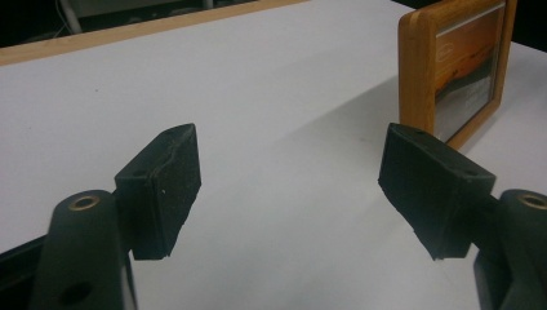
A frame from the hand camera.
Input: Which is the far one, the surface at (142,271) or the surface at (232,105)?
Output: surface at (232,105)
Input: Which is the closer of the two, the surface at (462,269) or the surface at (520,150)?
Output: surface at (462,269)
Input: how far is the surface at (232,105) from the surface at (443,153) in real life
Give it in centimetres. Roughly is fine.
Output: 22
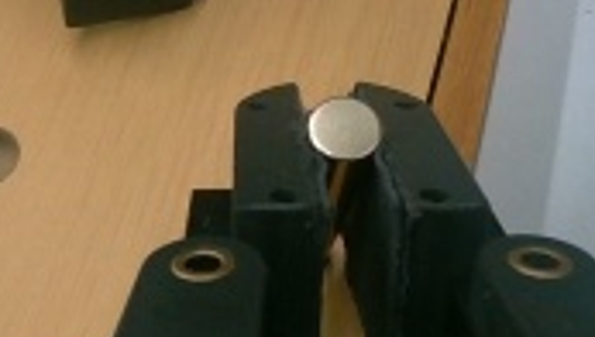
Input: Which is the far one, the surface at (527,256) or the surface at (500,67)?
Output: surface at (500,67)
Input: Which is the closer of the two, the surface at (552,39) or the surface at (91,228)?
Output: surface at (91,228)
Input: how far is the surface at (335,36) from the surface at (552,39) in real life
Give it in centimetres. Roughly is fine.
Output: 5
